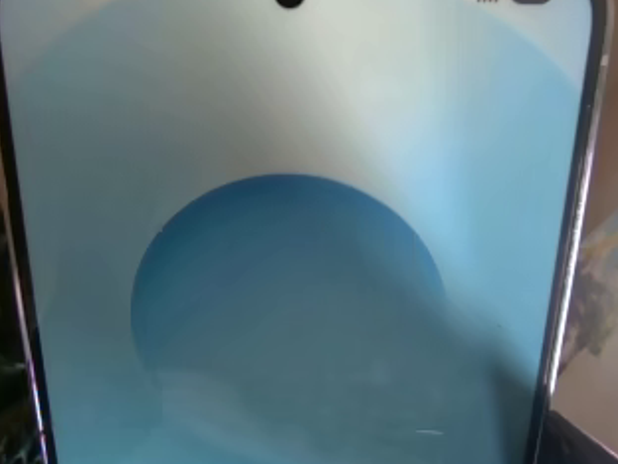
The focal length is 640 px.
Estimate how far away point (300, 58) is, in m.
0.075
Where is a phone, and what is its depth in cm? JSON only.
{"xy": [296, 116], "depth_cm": 7.8}
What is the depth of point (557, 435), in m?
0.082
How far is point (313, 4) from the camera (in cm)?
7.3
